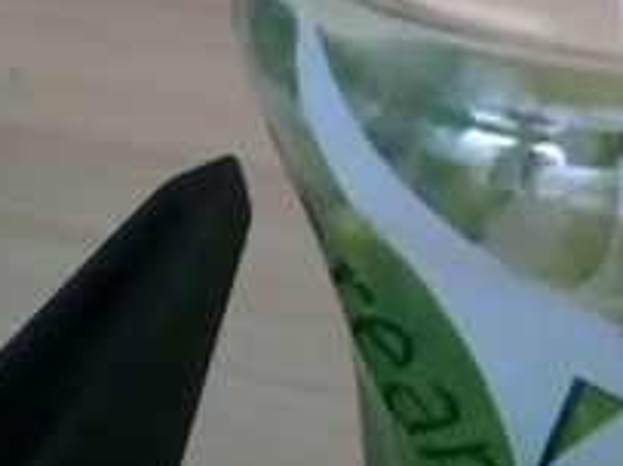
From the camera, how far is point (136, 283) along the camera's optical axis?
10.6cm

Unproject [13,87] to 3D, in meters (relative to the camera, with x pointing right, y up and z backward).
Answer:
(-0.105, 0.054, -0.409)

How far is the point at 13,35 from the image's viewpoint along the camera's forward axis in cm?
44.6

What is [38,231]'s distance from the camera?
1.090ft

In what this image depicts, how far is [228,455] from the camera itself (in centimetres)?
25.0

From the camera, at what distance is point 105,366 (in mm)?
95

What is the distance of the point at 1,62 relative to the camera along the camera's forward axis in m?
0.43

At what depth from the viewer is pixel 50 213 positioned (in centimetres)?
34.1

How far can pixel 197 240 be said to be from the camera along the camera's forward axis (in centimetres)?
11.3

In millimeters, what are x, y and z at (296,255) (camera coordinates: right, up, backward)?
(-3, -7, -305)

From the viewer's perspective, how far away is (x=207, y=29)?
0.43 metres

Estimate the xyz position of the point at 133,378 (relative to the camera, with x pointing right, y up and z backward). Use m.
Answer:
(-0.015, -0.013, -0.097)
